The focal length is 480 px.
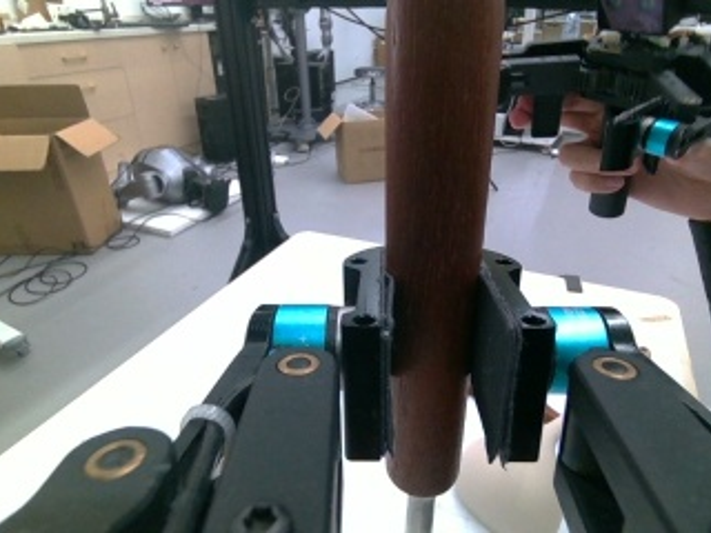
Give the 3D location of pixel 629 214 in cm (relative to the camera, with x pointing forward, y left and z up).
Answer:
(243.8, -143.6, 27.3)

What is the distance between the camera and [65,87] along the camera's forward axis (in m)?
2.101

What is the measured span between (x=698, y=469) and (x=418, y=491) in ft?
0.261

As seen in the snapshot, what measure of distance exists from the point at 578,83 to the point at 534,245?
1.984 m

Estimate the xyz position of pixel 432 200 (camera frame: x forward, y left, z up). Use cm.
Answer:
(8.6, -1.4, 1.2)

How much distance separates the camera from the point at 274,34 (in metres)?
3.610

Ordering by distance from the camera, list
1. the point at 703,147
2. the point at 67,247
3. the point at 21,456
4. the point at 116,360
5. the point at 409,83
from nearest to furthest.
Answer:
the point at 409,83 < the point at 703,147 < the point at 21,456 < the point at 116,360 < the point at 67,247

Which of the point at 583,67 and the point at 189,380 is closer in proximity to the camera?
the point at 583,67

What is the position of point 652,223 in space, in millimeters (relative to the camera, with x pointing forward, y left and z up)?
(2343, -1496, 218)

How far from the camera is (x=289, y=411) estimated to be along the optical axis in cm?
6.2

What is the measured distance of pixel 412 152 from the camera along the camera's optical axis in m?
0.084

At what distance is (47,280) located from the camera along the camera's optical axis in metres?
1.972

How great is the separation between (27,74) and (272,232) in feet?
5.671

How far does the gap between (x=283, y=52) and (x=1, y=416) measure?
123.14 inches

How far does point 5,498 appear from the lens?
0.395 metres

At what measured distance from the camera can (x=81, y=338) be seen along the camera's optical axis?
5.386ft

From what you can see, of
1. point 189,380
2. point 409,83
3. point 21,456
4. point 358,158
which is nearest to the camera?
point 409,83

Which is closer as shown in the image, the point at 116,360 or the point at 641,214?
the point at 116,360

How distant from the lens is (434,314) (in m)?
0.091

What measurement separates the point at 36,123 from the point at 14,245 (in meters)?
0.541

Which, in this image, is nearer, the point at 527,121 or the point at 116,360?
the point at 527,121

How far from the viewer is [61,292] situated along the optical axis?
74.93 inches

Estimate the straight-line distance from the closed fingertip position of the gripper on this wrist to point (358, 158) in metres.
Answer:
2.823

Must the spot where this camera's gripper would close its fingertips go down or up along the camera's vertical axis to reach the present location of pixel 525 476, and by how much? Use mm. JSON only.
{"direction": "down", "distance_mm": 141}

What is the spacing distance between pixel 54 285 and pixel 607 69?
214.9 cm

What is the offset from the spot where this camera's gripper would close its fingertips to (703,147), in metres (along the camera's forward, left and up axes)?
(0.143, -0.178, 0.073)

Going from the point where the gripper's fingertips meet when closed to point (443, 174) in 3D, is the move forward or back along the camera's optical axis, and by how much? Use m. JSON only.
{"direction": "back", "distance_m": 0.029}
